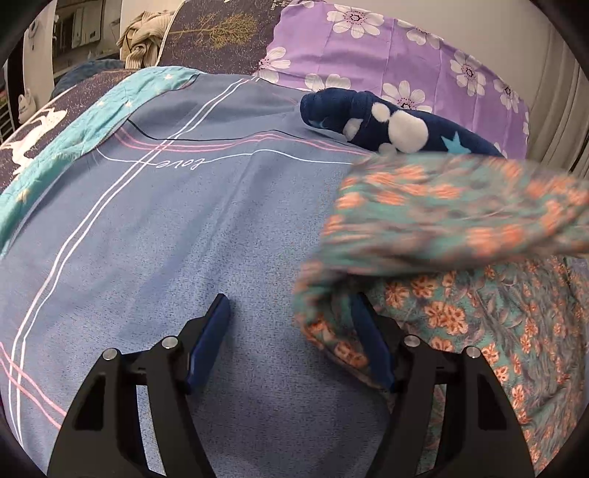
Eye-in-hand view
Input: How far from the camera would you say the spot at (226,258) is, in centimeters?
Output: It's 13.7 cm away.
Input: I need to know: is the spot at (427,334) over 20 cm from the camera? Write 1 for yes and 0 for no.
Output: 0
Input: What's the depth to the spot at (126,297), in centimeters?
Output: Roughly 11.5 cm.
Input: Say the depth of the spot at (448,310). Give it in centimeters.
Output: Close to 10.6 cm.
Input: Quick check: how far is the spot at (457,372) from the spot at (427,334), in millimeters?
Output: Looks like 48 mm.
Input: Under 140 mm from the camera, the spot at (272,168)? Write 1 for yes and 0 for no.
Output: 0
